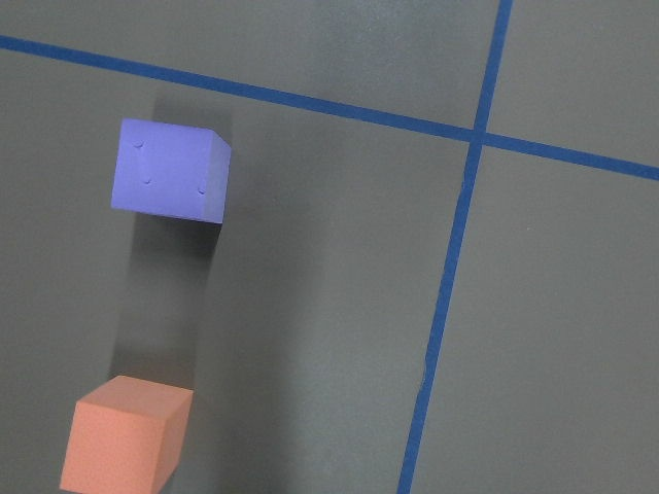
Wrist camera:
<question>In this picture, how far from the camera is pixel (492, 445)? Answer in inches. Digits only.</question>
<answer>14.9</answer>
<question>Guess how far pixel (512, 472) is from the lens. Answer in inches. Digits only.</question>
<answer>14.9</answer>
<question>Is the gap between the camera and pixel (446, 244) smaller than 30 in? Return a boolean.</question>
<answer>true</answer>
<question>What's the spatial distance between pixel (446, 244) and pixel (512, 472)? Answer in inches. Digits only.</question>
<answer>7.5</answer>
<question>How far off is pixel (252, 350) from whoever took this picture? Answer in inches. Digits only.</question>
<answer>14.9</answer>
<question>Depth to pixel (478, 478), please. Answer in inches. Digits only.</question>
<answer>14.9</answer>
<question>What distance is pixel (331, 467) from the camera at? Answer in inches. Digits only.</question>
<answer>14.9</answer>
